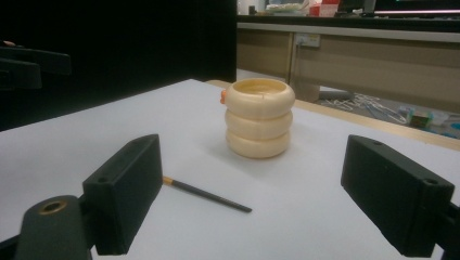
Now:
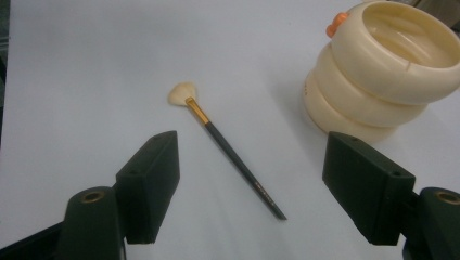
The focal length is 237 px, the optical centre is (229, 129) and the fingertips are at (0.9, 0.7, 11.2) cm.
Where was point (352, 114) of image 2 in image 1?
[256, 136]
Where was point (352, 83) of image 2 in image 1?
[246, 119]
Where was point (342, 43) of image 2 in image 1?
[230, 102]
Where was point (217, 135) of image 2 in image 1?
[181, 185]
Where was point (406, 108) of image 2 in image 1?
[280, 118]
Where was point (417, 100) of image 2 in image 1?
[281, 110]
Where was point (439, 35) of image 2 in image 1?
[275, 85]
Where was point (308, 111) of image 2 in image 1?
[235, 151]
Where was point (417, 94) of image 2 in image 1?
[277, 107]
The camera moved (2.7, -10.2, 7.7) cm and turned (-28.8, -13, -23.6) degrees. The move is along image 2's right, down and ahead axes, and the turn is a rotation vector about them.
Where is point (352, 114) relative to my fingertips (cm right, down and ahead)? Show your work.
Same point in image 1: (256, 136)
Lens distortion: small
With the camera's turn undone = (256, 136) rotated by (28.8, 13, 23.6) degrees = (340, 33)
Parallax in y = 33 − 114 = -81 px
Pixels from centre = 33 − 129 = -96 px
Depth = (focal length × move down − pixels from centre × move ahead) / parallax = (237 × (-10.2) − (-96) × 7.7) / (-81) = (-2417.4 − (-739.2)) / (-81) = -1678.2 / (-81) = 20.7 cm
Right of the camera = (x − centre x) × depth / focal length = (352 − 229) × 20.7 / 237 = 10.7 cm
Down from the camera = (y − centre y) × depth / focal length = (114 − 129) × 20.7 / 237 = -1.3 cm
Offset = (right, down, depth) − fingertips = (10.7, -1.3, 20.7) − (0.9, 0.7, 11.2) = (9.8, -2.0, 9.5) cm
Between the fingers? no
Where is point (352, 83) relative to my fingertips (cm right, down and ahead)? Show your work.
Same point in image 1: (246, 119)
Lens distortion: small
With the camera's turn undone = (246, 119) rotated by (28.8, 13, 23.6) degrees = (340, 8)
Parallax in y = 8 − 83 = -75 px
Pixels from centre = 8 − 129 = -121 px
Depth = (focal length × move down − pixels from centre × move ahead) / parallax = (237 × (-10.2) − (-121) × 7.7) / (-75) = (-2417.4 − (-931.7)) / (-75) = -1485.7 / (-75) = 19.8 cm
Right of the camera = (x − centre x) × depth / focal length = (352 − 229) × 19.8 / 237 = 10.3 cm
Down from the camera = (y − centre y) × depth / focal length = (83 − 129) × 19.8 / 237 = -3.8 cm
Offset = (right, down, depth) − fingertips = (10.3, -3.8, 19.8) − (0.9, 0.7, 11.2) = (9.4, -4.5, 8.6) cm
Between the fingers? no
